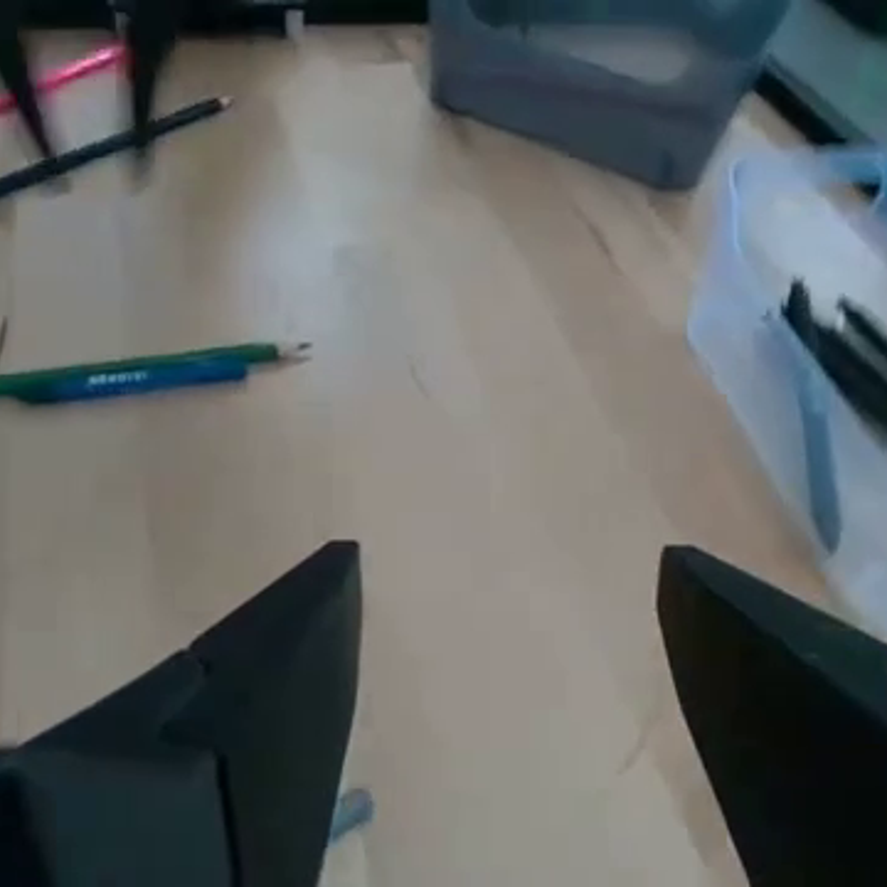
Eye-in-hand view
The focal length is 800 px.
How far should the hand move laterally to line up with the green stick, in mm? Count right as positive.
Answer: -91
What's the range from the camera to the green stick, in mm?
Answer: 337
